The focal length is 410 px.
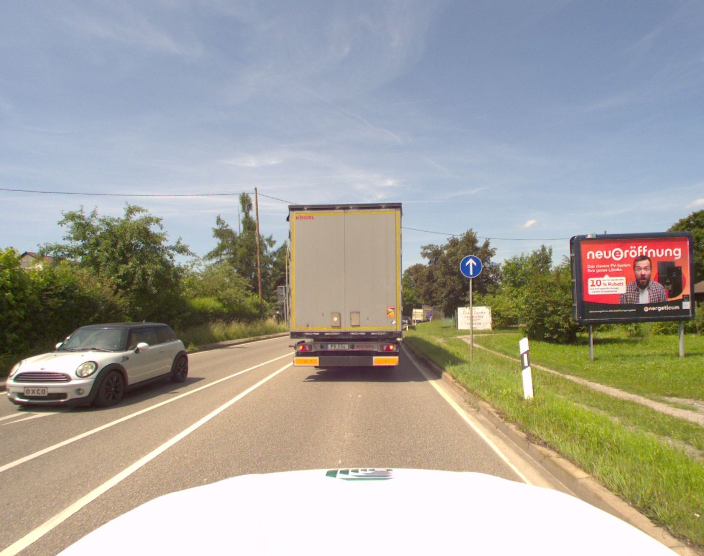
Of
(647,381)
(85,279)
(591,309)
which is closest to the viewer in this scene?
(647,381)

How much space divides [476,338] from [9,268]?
21.1 meters

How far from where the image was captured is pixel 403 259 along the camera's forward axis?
9.20 meters

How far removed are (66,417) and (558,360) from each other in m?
13.4

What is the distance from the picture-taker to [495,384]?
7045 mm

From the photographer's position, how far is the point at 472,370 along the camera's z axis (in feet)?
29.0

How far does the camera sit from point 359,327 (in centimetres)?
919

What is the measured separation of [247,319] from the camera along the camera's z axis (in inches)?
1216

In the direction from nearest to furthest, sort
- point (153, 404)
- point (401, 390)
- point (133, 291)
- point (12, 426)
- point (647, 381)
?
point (12, 426)
point (153, 404)
point (401, 390)
point (647, 381)
point (133, 291)

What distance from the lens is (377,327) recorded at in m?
9.17

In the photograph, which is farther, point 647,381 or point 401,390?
point 647,381

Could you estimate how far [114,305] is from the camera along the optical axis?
1517 centimetres

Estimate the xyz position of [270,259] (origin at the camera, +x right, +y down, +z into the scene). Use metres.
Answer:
(-8.03, -1.65, 40.71)

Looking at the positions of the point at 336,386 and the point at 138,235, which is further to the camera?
the point at 138,235

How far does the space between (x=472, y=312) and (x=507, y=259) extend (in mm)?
39094

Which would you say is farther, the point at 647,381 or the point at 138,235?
the point at 138,235

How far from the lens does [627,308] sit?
13.2 meters

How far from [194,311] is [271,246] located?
890 inches

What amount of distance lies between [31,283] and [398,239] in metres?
10.0

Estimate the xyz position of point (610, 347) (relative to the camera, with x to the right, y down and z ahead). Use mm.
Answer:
(10615, 2841, 16704)

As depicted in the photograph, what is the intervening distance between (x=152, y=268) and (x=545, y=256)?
1607 inches

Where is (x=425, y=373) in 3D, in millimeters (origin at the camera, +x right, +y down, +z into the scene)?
(1873, 2432, 10373)

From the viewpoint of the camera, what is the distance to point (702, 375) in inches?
392
